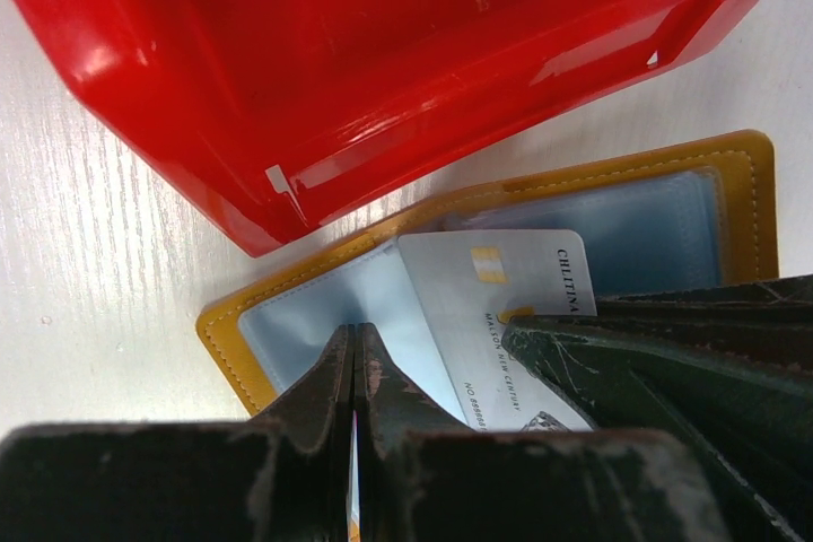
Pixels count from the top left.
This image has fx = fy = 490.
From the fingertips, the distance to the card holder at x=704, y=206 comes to 10cm.
